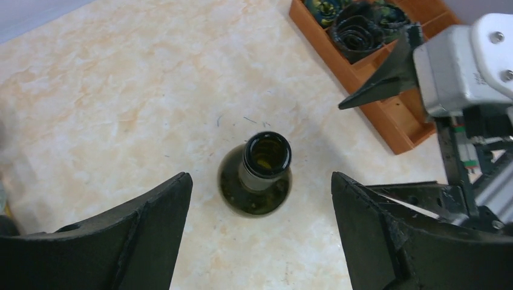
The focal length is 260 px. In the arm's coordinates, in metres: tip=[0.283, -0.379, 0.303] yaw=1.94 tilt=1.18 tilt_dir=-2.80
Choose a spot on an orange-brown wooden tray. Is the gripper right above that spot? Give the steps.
Orange-brown wooden tray: pixel (398, 106)
Spot straight below the gripper: (260, 178)
Gap right in the image ≈ 0.278 m
Gap up in the image ≈ 0.196 m
Image right, in the arm's axes = (cos(yaw), sin(yaw)) = (cos(1.94), sin(1.94)) = (-0.361, 0.933)
Image up, in the arm's axes = (-sin(yaw), cos(yaw)) = (-0.933, -0.361)
Move = gap right · image right + gap up · image up = 0.278 · (-0.361, 0.933) + 0.196 · (-0.933, -0.361) = (-0.283, 0.189) m
Target = tip + move = (0.283, -0.379) + (-0.283, 0.189) = (0.000, -0.190) m
Distance to move = √((-0.283)² + 0.189²) = 0.340 m
Lined up (within 0.02 m)? 0.340 ≥ 0.02, so no
